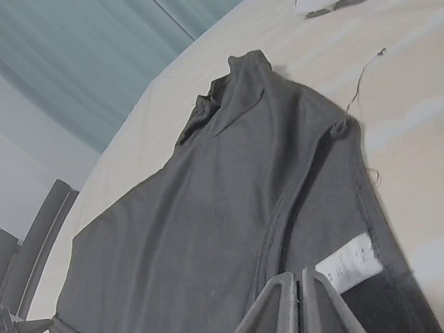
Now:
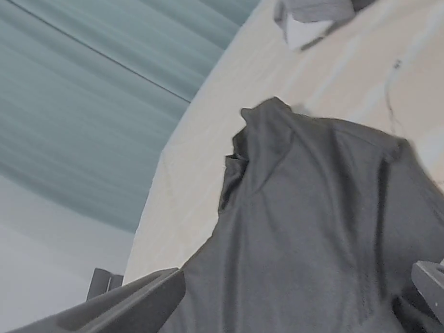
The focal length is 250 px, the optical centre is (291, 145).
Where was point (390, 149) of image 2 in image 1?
[338, 124]
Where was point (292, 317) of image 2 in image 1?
[200, 257]
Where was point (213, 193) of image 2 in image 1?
[178, 128]
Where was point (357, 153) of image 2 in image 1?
[308, 120]
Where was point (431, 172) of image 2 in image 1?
[369, 158]
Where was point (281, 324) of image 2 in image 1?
[190, 261]
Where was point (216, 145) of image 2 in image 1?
[198, 86]
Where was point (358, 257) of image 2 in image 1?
[273, 217]
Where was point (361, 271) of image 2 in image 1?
[270, 230]
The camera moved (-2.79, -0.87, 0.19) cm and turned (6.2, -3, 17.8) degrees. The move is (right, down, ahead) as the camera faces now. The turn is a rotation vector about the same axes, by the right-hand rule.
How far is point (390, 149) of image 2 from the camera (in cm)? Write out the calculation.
In image 1: (338, 124)
Lens distortion: small
Corrected for the turn = (338, 124) rotated by (-6.2, 3, -17.8) degrees = (347, 135)
Shift in x = 347 - 390 = -43 px
Pixels from centre = 347 - 291 = 56 px
Depth = (focal length * move right - pixels from centre * move ahead) / shift = (250 * (-2.79) - 56 * 0.19) / (-43) = (-697.5 - 10.64) / (-43) = -708.14 / (-43) = 16.5 cm
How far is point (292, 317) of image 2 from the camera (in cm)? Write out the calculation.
In image 1: (200, 257)
Lens distortion: too large to triangulate
Estimated depth ≈ 16.3 cm
